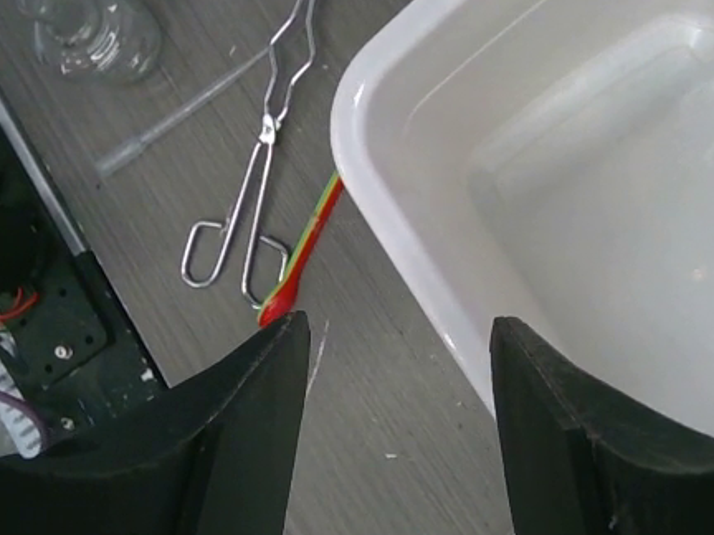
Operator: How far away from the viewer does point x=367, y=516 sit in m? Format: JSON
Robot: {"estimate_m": 0.433}
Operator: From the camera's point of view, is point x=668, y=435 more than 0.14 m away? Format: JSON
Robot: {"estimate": false}
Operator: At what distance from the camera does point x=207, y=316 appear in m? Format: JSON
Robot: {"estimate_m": 0.463}
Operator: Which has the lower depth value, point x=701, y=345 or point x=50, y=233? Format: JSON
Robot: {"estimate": "point x=701, y=345"}
